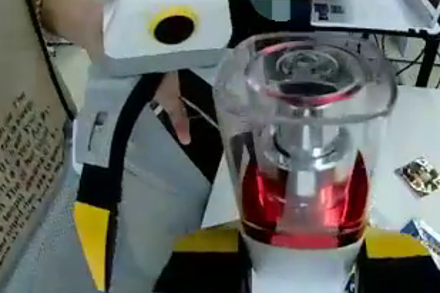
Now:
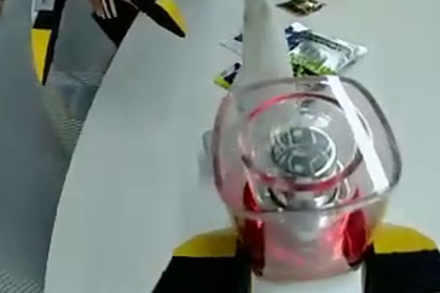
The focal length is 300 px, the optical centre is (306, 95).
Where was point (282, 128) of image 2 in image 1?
moved
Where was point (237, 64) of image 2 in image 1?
hidden
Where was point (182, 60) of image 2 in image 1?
hidden
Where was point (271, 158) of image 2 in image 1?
moved
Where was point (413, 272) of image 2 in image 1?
on the gripper
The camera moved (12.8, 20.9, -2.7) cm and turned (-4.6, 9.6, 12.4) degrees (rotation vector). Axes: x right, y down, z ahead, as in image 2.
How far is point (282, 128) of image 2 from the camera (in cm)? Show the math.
Same point in image 1: it moved, so can't triangulate
Estimated depth ~ 7.6 cm
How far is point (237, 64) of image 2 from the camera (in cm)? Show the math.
Same point in image 1: hidden, so can't triangulate
Estimated depth ~ 36.1 cm
